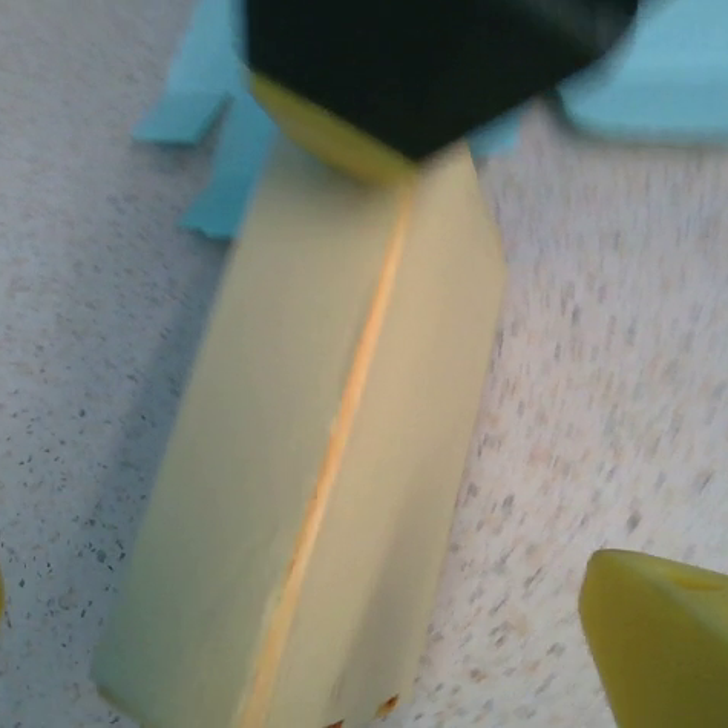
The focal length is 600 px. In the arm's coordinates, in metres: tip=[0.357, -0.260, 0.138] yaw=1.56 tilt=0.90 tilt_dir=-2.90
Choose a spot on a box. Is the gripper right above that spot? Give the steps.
Box: at (311, 452)
Spot straight below the gripper: (326, 583)
Offset right in the picture ≈ 0.000 m
Offset up in the picture ≈ 0.024 m
Picture right, in the arm's axes = (cos(yaw), sin(yaw)) = (cos(1.56), sin(1.56)) = (0.011, 1.000)
Picture up, in the arm's axes = (-sin(yaw), cos(yaw)) = (-1.000, 0.011)
Move = offset right · picture right + offset up · picture up = 0.000 · (0.011, 1.000) + 0.024 · (-1.000, 0.011) = (-0.024, 0.000) m
Target = tip + move = (0.357, -0.260) + (-0.024, 0.000) = (0.333, -0.260) m
Distance to move = √((-0.024)² + 0.000²) = 0.024 m
Lined up (within 0.02 m)? 0.024 ≥ 0.02, so no
